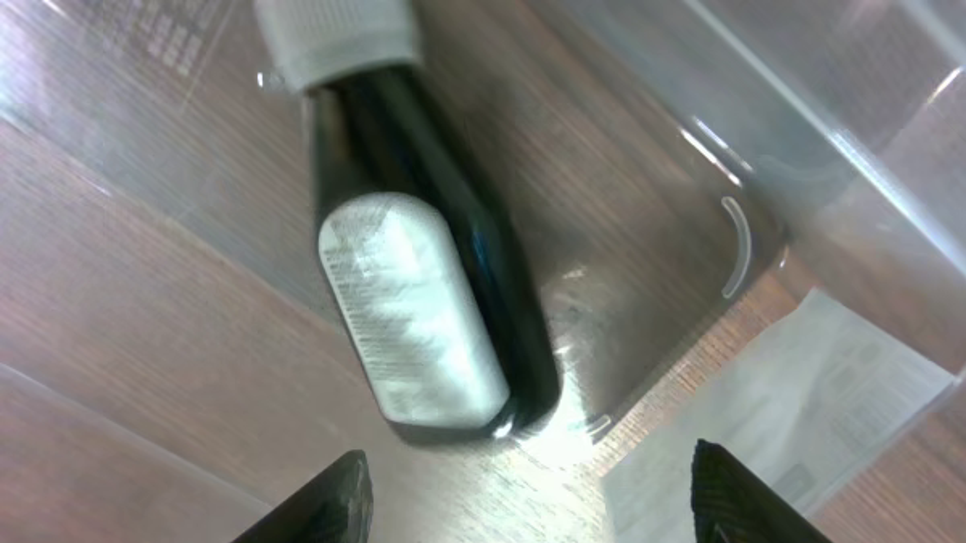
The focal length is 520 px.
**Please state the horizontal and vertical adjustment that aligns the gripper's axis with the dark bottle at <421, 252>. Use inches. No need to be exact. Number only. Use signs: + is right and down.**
(-1, -1)

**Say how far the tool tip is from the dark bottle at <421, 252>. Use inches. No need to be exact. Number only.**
2

